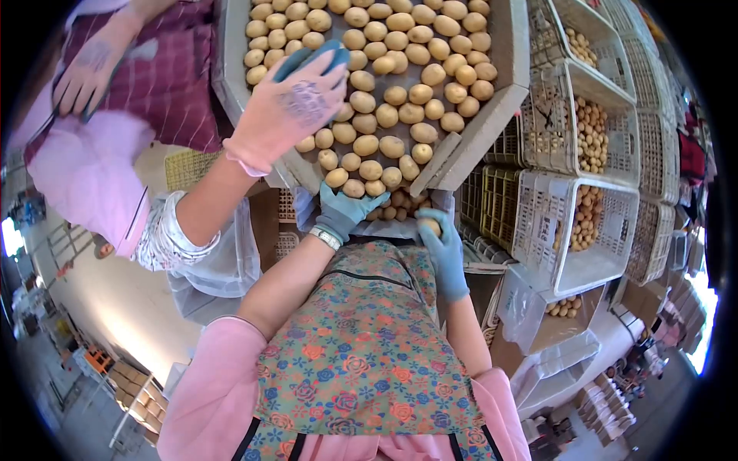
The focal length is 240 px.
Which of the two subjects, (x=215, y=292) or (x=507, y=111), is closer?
(x=507, y=111)

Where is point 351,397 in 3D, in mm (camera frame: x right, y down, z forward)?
(-9, 167, 205)

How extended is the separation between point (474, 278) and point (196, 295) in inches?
51.63

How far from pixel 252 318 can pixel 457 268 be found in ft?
1.21

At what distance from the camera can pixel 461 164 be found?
39.4cm

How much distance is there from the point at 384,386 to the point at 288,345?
124mm

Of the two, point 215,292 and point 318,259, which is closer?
point 318,259

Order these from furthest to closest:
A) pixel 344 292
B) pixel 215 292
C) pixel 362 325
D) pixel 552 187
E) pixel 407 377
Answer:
pixel 215 292 → pixel 552 187 → pixel 344 292 → pixel 362 325 → pixel 407 377

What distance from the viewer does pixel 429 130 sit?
44.3cm

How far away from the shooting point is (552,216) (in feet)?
1.77

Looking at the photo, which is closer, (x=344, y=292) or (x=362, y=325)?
(x=362, y=325)

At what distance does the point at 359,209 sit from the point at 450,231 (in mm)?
195

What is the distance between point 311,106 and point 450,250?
1.097 feet

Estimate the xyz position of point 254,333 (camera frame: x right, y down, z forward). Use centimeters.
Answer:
(-14.9, 13.7, 29.0)

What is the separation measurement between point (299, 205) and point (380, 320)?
434mm

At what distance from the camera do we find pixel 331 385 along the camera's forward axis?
0.21m

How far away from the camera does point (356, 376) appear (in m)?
0.23

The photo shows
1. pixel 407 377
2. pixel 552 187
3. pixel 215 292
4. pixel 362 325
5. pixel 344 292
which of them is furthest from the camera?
pixel 215 292

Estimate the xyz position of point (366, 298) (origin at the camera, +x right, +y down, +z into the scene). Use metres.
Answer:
(0.011, 0.110, 0.408)

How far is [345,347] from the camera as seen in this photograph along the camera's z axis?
269 mm

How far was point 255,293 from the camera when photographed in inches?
14.77

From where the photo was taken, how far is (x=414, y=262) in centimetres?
67.9

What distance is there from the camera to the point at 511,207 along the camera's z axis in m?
0.79
